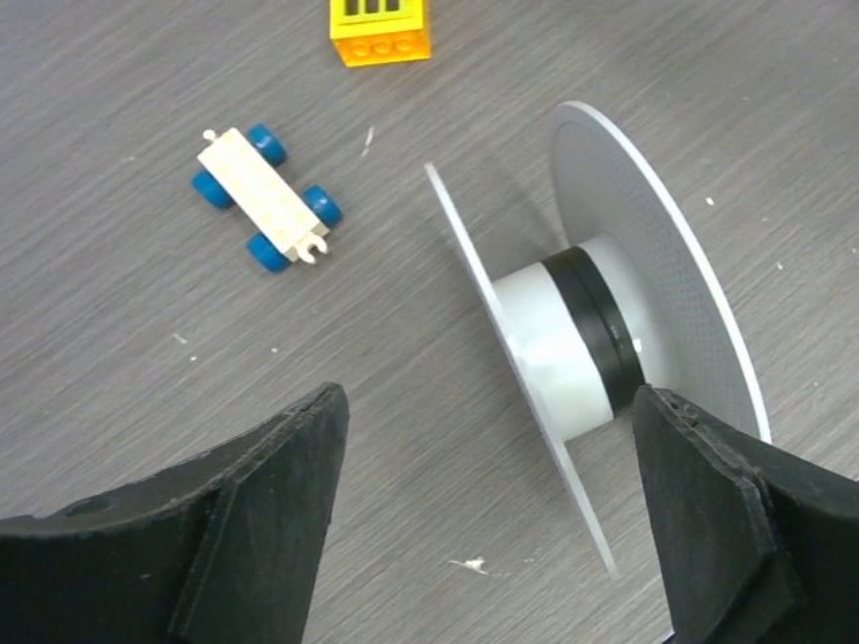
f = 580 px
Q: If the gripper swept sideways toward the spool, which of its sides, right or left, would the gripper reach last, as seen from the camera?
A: right
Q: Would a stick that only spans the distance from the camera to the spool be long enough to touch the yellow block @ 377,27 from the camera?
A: no
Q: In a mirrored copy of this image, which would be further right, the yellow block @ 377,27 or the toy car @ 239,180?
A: the toy car
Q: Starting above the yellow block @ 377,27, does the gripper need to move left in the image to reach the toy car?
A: yes
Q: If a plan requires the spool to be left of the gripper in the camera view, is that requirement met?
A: no
